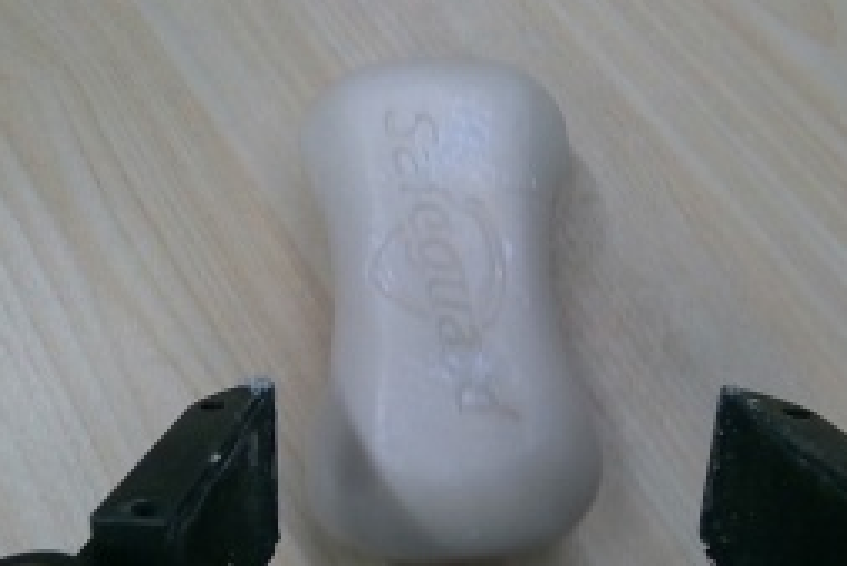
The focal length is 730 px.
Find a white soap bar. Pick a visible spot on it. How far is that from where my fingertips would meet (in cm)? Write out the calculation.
Where the fingertips would meet: at (478, 420), depth ~ 11.2 cm
White soap bar: at (453, 453), depth ~ 11.5 cm
Ahead = object depth - fingertip depth = 11.5 - 11.2 = 0.3 cm
Right of the fingertips ~ -0.4 cm
Down from the fingertips ~ 0.5 cm
Straight-line distance = sqrt(ahead**2 + right**2 + down**2) = sqrt(0.3**2 + (-0.4)**2 + 0.5**2) = 0.7 cm
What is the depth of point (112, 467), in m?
0.144
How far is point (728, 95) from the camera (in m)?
0.162
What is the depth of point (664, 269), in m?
0.154
